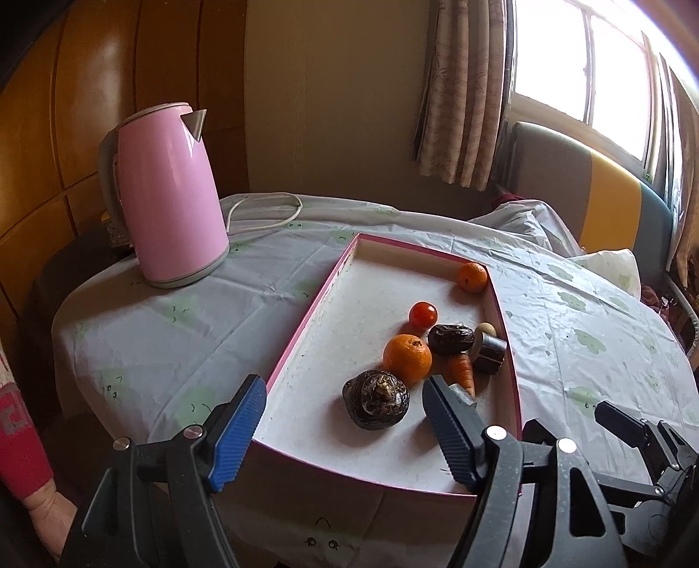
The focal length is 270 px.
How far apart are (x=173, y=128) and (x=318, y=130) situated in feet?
4.10

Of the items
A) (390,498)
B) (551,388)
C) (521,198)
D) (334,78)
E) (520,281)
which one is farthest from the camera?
(334,78)

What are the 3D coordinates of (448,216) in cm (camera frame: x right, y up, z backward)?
(52.1, 44.1, -121.0)

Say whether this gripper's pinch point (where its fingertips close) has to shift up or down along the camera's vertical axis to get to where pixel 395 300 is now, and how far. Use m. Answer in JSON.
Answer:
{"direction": "up", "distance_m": 0.040}

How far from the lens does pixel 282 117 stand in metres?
1.23

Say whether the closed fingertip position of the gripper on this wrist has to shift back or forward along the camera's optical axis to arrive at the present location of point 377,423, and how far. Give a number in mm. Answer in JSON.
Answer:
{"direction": "forward", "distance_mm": 39}

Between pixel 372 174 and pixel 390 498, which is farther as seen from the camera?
pixel 372 174

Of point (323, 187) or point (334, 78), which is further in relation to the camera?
point (323, 187)

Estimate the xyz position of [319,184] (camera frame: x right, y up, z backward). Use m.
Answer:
(-0.134, 0.687, -1.411)

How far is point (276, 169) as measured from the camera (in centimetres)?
145.1

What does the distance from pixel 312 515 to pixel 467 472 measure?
0.13 m

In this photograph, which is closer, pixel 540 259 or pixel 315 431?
pixel 315 431

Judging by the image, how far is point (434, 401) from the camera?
9.4cm

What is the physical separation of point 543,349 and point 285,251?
372mm

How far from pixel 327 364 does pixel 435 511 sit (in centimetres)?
14.8

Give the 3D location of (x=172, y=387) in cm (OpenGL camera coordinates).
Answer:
(-15.4, -7.4, -19.9)

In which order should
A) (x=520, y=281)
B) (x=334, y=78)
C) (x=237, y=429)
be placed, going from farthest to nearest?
(x=334, y=78), (x=520, y=281), (x=237, y=429)

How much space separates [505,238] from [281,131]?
4.549 ft

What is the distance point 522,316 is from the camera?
30.0 centimetres

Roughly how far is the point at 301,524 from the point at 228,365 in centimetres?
14.8

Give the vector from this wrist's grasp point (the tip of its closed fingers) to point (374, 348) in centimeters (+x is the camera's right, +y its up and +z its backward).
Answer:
(2.8, -0.5, -11.3)

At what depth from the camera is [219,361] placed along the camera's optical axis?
0.23 m

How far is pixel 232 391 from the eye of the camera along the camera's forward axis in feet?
0.67

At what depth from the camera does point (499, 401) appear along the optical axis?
198 mm

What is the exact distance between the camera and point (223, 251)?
351mm

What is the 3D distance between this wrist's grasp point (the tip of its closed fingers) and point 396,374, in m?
0.09

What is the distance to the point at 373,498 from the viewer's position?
144 millimetres
